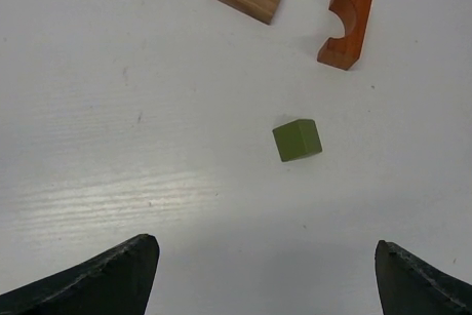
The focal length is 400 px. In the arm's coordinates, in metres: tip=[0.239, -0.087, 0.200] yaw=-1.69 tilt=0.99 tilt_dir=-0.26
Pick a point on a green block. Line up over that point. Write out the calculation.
Green block: at (297, 138)
Spot straight below the gripper: (224, 242)
Error right in the image ≈ 0.056 m
Error up in the image ≈ 0.086 m
Image right, in the arm's axes = (cos(yaw), sin(yaw)) = (cos(-1.69), sin(-1.69)) = (-0.119, -0.993)
Image up, in the arm's axes = (-sin(yaw), cos(yaw)) = (0.993, -0.119)
Move = error right * image right + error up * image up = 0.056 * (-0.119, -0.993) + 0.086 * (0.993, -0.119) = (0.079, -0.066) m
Goal = tip + move = (0.239, -0.087) + (0.079, -0.066) = (0.318, -0.153) m
Distance to move = sqrt(0.079^2 + (-0.066)^2) = 0.103 m
Lined up already (within 0.02 m)? 0.103 >= 0.02, so no
